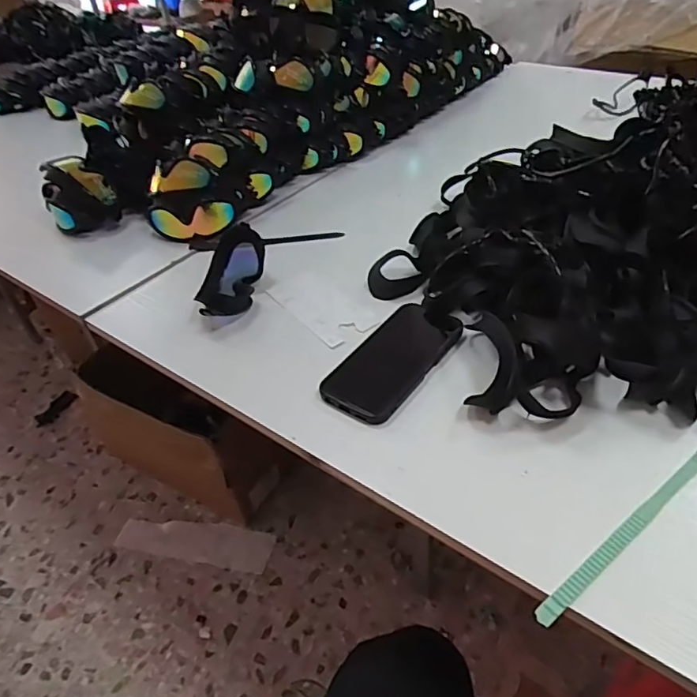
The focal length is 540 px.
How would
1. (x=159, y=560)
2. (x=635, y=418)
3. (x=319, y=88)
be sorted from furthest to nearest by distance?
(x=159, y=560)
(x=319, y=88)
(x=635, y=418)

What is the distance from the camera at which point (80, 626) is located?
1.153 meters

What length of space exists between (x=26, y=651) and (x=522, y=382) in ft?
3.864

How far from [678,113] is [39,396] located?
1.745 m

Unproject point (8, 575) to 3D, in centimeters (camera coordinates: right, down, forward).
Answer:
(-75.7, 50.7, 125.2)

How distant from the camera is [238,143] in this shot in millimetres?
791

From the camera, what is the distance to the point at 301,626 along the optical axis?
43.31 inches

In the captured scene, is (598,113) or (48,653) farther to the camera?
(48,653)

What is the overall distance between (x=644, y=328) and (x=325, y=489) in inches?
37.18

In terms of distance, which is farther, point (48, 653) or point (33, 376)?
point (33, 376)

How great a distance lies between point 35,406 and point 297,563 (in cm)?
94.9

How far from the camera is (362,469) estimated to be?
47.0 cm

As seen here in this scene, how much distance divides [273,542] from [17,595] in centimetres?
55.0

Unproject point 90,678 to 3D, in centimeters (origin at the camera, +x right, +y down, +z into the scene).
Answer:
(-49.5, 63.5, 107.5)

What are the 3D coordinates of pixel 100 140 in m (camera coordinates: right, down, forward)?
(-0.375, -0.315, 0.840)

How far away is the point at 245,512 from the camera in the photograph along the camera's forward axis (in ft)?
4.199

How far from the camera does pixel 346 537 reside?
123.9cm

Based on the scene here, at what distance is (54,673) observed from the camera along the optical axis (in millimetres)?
1087

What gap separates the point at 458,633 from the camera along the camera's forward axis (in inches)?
41.62

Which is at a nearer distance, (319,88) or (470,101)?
(319,88)

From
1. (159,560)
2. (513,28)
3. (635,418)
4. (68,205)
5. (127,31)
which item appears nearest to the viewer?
(635,418)

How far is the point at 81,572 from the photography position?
124.1 cm

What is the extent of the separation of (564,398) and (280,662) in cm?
86.3
